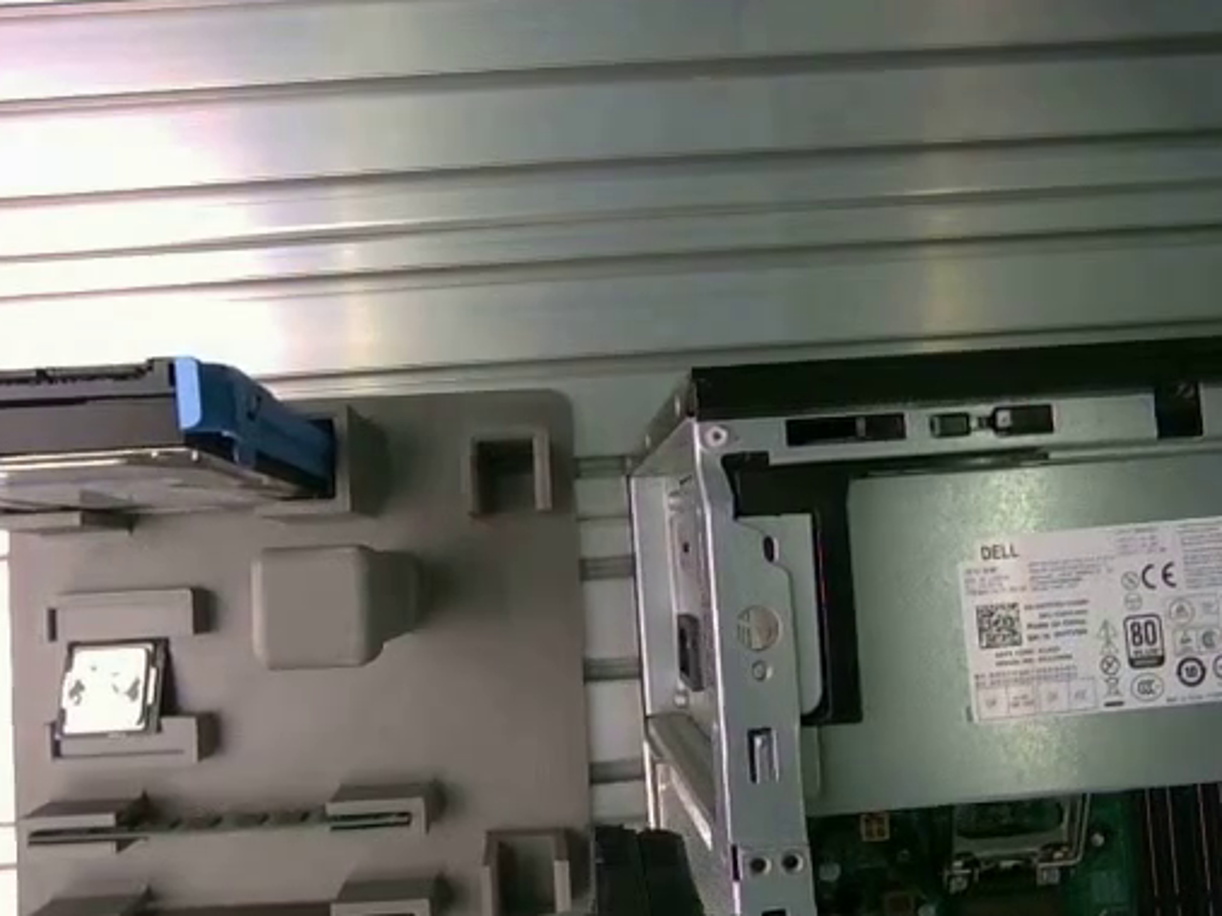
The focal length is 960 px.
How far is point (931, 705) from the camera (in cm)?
21.7
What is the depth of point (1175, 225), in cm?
38.9
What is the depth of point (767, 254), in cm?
38.4
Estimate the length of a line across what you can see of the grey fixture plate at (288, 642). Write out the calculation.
Physical span ~ 21.7 cm
Edge pixels: (15, 686), (583, 660)
Span in the image = sqrt((583 - 15)**2 + (686 - 660)**2) = 569 px
